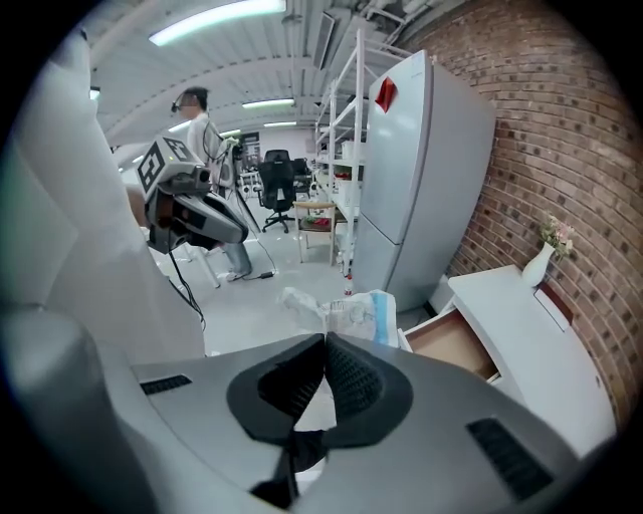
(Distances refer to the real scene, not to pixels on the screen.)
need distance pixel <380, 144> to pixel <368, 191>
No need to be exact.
About 33 cm
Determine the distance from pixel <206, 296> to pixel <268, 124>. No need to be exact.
About 591 cm
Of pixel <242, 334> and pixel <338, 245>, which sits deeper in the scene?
Pixel <338, 245>
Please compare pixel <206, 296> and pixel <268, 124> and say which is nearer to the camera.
Pixel <206, 296>
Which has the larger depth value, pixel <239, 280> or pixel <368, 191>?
Pixel <239, 280>
